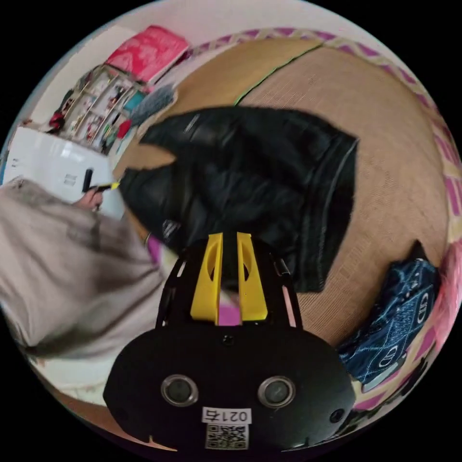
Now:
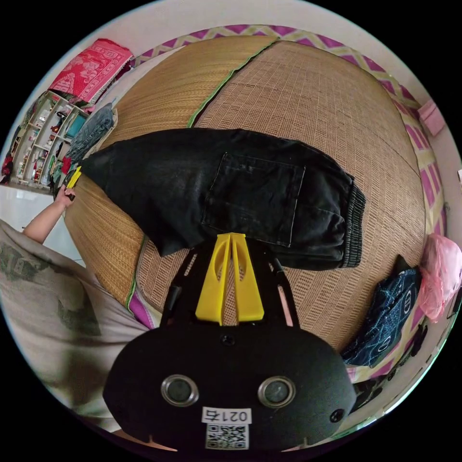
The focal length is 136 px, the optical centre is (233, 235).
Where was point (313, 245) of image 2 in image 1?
moved
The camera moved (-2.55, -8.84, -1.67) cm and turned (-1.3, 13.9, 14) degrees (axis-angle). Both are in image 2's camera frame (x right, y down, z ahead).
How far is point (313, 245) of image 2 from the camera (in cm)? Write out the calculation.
Same point in image 1: it moved, so can't triangulate
Estimated depth ≈ 19.1 cm
